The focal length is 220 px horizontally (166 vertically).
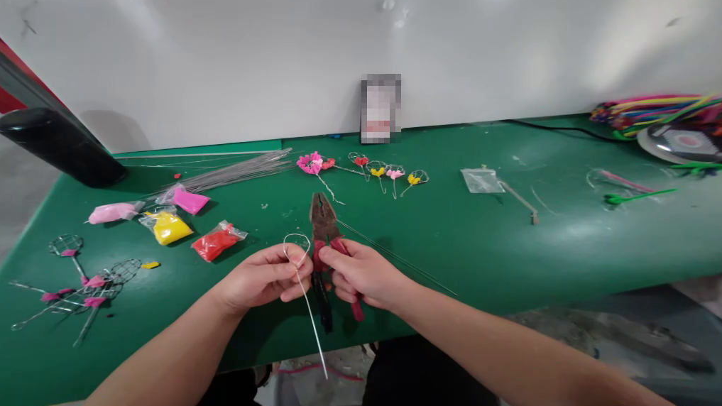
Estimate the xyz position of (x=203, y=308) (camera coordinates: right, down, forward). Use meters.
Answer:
(-0.160, 0.146, 0.192)

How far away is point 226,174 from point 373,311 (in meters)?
0.414

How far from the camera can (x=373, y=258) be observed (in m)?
0.246

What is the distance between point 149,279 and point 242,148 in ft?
1.293

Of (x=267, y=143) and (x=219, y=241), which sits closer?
(x=219, y=241)

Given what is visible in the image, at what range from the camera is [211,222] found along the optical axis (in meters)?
0.336

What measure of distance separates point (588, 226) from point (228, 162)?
719mm

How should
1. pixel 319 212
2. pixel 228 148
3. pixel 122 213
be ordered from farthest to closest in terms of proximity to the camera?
pixel 228 148 > pixel 122 213 > pixel 319 212

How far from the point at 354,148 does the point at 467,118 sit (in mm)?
343

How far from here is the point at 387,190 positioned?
0.472 meters

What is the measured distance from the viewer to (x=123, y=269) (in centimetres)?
25.1

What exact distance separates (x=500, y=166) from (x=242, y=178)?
1.863ft

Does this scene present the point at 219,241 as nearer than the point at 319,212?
No

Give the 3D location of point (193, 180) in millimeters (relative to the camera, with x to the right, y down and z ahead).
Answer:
(-336, -63, 387)

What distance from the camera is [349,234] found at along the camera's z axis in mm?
380

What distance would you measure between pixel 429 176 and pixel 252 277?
1.452 ft

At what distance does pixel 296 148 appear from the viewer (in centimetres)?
51.3

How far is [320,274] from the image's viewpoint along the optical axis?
24.9 cm

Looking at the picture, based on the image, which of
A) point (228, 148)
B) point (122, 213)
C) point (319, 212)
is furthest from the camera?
point (228, 148)

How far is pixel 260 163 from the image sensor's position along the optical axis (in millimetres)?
457

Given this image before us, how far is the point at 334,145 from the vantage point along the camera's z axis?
547mm

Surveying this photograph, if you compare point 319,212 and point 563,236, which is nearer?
point 319,212

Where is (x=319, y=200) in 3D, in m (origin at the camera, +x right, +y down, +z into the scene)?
(-0.048, -0.003, 0.256)
